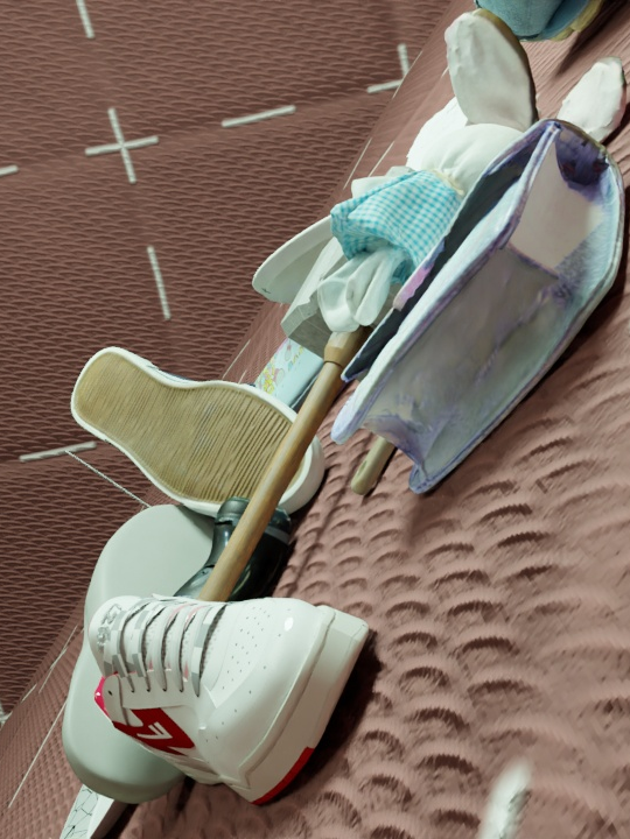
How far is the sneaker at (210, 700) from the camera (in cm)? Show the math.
Edge pixels: (85, 637), (368, 637)
Real size across the line of sight ≈ 14.2 cm
Size in pixels = 368 − 85 = 283 px
Focal length ≈ 1070 px
Depth = focal length × real size ÷ size in pixels = 1070 × 14.2 ÷ 283 = 53.7 cm
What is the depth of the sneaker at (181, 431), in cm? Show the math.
Edge pixels: (69, 404), (322, 478)
Real size across the line of sight ≈ 21.8 cm
Size in pixels = √((322 − 69)² + (478 − 404)²) = 264 px
Depth = focal length × real size ÷ size in pixels = 1070 × 21.8 ÷ 264 = 88.4 cm
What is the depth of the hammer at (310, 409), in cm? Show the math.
Edge pixels: (390, 257), (214, 601)
Real size across the line of sight ≈ 25.3 cm
Size in pixels = √((390 − 214)² + (601 − 257)²) = 386 px
Depth = focal length × real size ÷ size in pixels = 1070 × 25.3 ÷ 386 = 70.1 cm
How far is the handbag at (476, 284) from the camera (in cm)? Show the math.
Edge pixels: (566, 122), (341, 443)
Real size across the line of sight ≈ 18.9 cm
Size in pixels = √((566 − 341)² + (443 − 122)²) = 392 px
Depth = focal length × real size ÷ size in pixels = 1070 × 18.9 ÷ 392 = 51.6 cm
